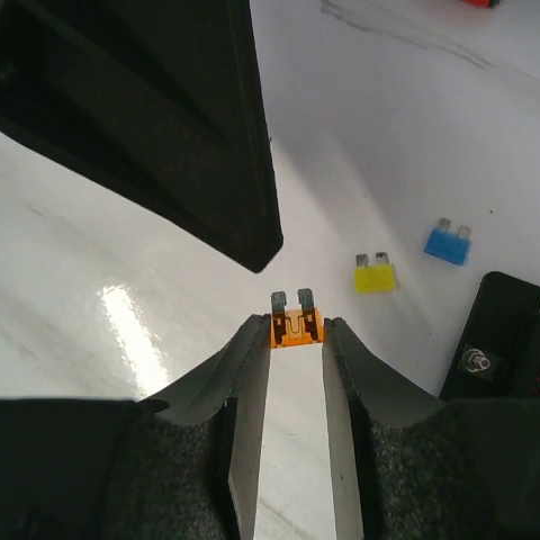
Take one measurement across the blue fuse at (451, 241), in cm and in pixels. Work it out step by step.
Real size ≈ 1.9 cm
Endpoints: (430, 234), (469, 248)
Size in pixels = sqrt((469 - 430)^2 + (248 - 234)^2) = 41 px
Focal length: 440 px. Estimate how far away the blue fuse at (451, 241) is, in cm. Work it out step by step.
Depth = focal length * real size / size in pixels = 440 * 1.9 / 41 = 20.4 cm
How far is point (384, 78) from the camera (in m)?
0.226
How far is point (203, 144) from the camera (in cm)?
10.6
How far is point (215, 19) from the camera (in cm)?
9.5
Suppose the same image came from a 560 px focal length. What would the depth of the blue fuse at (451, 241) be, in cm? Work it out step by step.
Depth = focal length * real size / size in pixels = 560 * 1.9 / 41 = 26.0 cm
